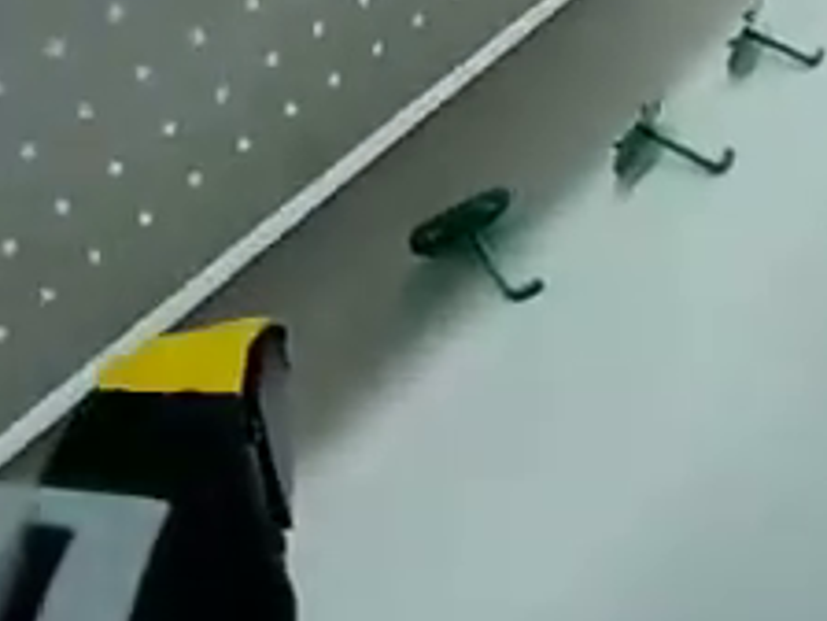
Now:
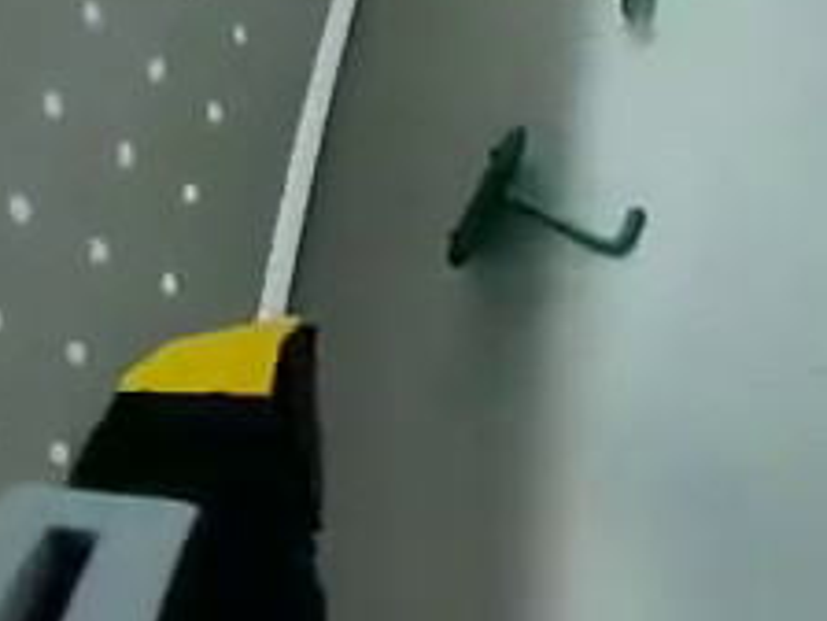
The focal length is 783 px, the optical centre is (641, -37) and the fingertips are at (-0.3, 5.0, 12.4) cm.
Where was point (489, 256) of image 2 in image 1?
[437, 259]
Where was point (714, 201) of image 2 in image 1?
[594, 303]
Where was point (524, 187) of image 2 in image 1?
[486, 236]
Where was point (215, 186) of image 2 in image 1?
[264, 149]
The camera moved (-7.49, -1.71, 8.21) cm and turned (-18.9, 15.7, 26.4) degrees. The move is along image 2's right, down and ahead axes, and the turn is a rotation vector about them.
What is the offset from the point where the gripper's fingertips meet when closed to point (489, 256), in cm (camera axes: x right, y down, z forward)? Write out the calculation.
Same point in image 1: (437, 259)
Lens distortion: large, but it has little effect on this depth
With the camera's turn undone = (437, 259) rotated by (18.9, -15.7, -26.4) degrees = (323, 116)
Parallax in x = 323 - 489 = -166 px
Pixels from centre = 323 - 641 = -318 px
Depth = (focal length · move right - pixels from centre · move ahead) / parallax = (783 · (-7.49) - (-318) · 8.21) / (-166) = (-5864.67 - (-2610.78)) / (-166) = -3253.89 / (-166) = 19.6 cm
Right of the camera ≈ -4.1 cm
Down from the camera ≈ 7.8 cm
Offset = (right, down, depth) - fingertips = (-4.1, 7.8, 19.6) - (-0.3, 5.0, 12.4) = (-3.8, 2.8, 7.2) cm
Would closing now pinch that exact spot? no
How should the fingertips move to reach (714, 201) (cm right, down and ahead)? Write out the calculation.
Same point in image 1: (594, 303)
Lens distortion: large, but it has little effect on this depth
With the camera's turn undone = (594, 303) rotated by (18.9, -15.7, -26.4) degrees = (483, 72)
Parallax in x = 483 - 714 = -231 px
Pixels from centre = 483 - 641 = -158 px
Depth = (focal length · move right - pixels from centre · move ahead) / parallax = (783 · (-7.49) - (-158) · 8.21) / (-231) = (-5864.67 - (-1297.18)) / (-231) = -4567.49 / (-231) = 19.8 cm
Right of the camera ≈ 1.9 cm
Down from the camera ≈ 6.2 cm
Offset = (right, down, depth) - fingertips = (1.9, 6.2, 19.8) - (-0.3, 5.0, 12.4) = (2.2, 1.2, 7.4) cm
Would closing now pinch that exact spot? no
